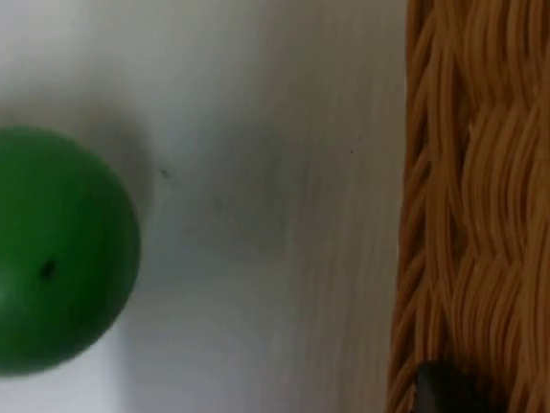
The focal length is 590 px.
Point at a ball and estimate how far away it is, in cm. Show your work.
Location: (28, 251)
Edges: (38, 129), (38, 371)
Size in pixels = 371 − 129 = 242 px
True size ≈ 4.1 cm
Depth = focal length × true size / size in pixels = 590 × 4.1 / 242 = 10.0 cm
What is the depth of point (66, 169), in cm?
9.8
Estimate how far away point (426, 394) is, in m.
0.10
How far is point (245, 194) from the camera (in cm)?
15.2
